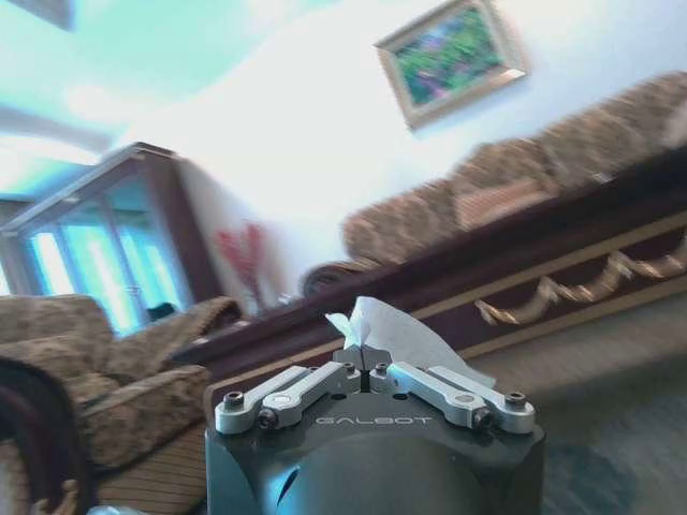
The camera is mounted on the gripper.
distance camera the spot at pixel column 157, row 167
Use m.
About 3.25 m

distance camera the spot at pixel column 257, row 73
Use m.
About 3.28 m

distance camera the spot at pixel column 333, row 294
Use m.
About 0.77 m

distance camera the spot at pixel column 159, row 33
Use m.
About 2.80 m

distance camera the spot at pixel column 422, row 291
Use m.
About 0.75 m

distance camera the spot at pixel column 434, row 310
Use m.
About 0.75 m

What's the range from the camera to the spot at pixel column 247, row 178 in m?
About 3.34 m

